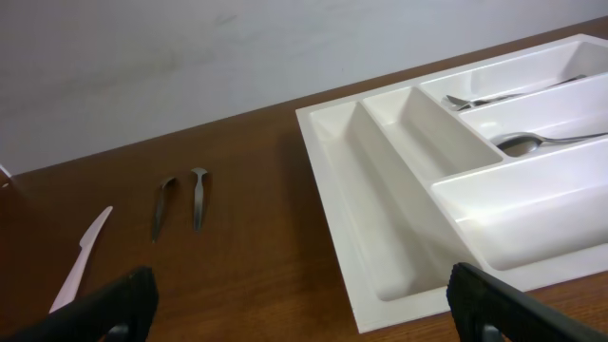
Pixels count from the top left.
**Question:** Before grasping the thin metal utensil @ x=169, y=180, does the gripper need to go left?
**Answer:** Yes.

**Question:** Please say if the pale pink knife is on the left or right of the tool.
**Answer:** Left.

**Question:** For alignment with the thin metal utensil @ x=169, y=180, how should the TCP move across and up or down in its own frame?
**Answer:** 20.3 cm to the left / 14.1 cm down.

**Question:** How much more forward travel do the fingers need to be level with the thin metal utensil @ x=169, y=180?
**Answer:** Approximately 33.7 cm.

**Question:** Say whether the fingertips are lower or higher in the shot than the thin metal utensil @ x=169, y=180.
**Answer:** Lower.

